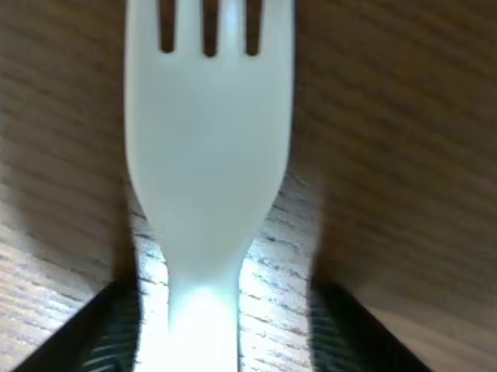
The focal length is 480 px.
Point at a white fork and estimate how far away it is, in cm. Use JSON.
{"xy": [206, 103], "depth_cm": 7.3}
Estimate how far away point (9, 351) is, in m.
0.102
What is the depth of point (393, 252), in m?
0.093
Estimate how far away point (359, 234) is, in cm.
9.1
